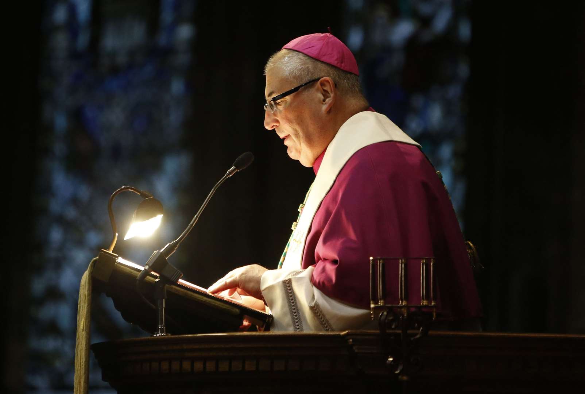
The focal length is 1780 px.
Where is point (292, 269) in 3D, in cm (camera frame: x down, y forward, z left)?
(25, 623, 0)

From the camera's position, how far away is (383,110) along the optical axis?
13.3 metres

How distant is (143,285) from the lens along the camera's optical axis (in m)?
5.86

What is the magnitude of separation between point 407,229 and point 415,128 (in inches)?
276

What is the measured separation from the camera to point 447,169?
13.1 meters

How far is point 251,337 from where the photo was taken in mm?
4750

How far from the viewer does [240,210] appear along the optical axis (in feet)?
42.3

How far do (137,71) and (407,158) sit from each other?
772cm

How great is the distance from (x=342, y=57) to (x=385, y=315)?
3.70 metres

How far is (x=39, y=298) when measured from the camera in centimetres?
1367

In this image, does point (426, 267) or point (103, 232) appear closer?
point (426, 267)

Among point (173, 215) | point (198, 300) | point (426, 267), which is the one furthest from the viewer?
point (173, 215)

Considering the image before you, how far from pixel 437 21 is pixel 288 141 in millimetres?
5760

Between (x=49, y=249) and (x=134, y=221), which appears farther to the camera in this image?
(x=49, y=249)

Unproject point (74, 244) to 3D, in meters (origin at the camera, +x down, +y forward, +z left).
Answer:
(0.37, 13.72, 1.68)

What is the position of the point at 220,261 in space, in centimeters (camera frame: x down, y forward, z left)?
(46, 1259, 51)

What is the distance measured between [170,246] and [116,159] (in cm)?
796

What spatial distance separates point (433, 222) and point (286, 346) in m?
1.98

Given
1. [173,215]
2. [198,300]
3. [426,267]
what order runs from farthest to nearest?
[173,215], [198,300], [426,267]

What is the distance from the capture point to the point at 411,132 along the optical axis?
43.3 feet

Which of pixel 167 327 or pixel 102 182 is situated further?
pixel 102 182

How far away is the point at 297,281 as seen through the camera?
6086 millimetres

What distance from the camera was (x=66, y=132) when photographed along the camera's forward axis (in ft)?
46.6
